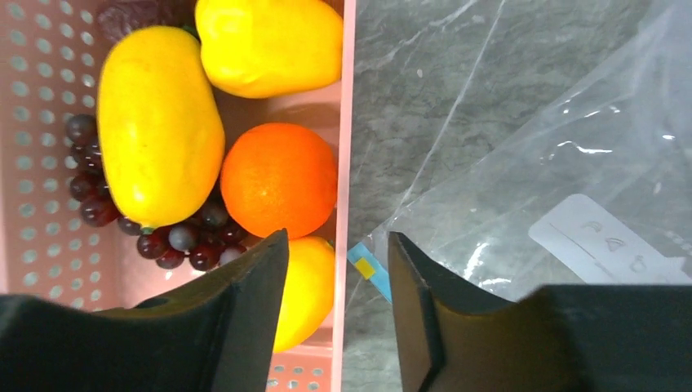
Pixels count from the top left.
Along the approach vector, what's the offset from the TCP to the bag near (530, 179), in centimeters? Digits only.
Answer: 9.3
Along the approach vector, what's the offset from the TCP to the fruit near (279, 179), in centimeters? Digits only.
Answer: 5.7
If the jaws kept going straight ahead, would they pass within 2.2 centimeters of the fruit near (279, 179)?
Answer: No.
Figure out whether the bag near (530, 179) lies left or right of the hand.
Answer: right
